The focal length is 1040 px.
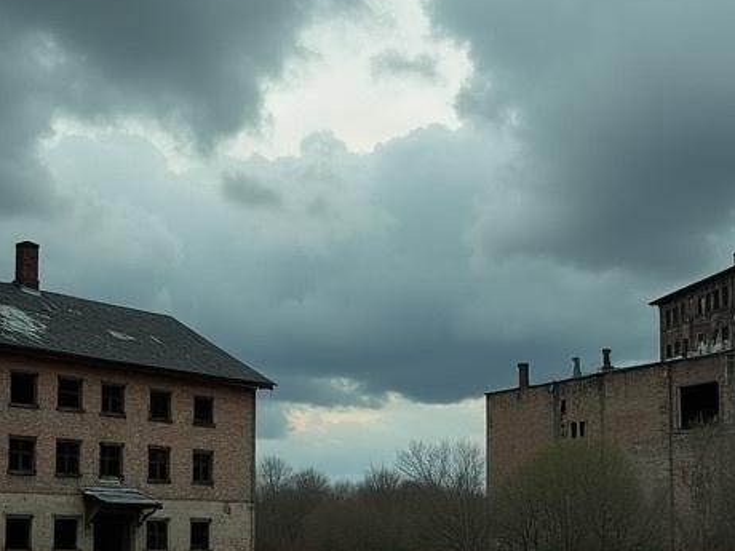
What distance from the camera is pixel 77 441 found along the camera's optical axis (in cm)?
3405

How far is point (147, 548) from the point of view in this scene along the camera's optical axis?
3490 cm

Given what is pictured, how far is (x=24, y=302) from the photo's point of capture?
36.7m

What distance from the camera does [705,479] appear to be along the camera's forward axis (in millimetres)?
52860

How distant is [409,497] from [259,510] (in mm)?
12875

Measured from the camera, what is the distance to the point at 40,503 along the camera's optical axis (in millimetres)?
32232

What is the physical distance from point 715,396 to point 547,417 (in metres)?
10.1

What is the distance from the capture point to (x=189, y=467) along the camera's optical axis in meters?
37.4

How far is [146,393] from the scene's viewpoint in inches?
1450

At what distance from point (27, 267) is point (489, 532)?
22.4 metres

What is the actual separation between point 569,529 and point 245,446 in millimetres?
13865

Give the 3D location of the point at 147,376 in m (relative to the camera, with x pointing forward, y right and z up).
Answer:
(36.99, -7.81, -3.63)

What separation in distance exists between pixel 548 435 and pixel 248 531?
95.3 ft

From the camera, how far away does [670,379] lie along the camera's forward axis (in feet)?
192

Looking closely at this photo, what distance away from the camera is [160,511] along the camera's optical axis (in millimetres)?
35674

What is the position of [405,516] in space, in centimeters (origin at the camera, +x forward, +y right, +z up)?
(5536, 204, -1312)

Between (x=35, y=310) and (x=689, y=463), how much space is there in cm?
3539

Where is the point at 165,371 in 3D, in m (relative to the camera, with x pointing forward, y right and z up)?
(37.19, -7.22, -3.48)
